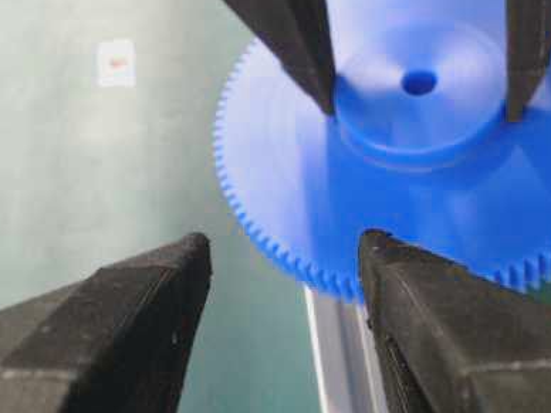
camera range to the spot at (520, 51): 229 mm.
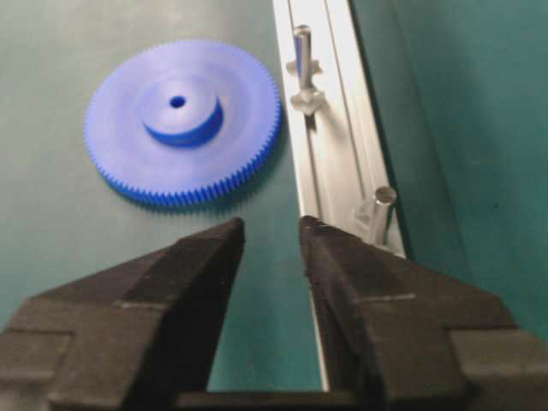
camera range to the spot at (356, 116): 399 mm.
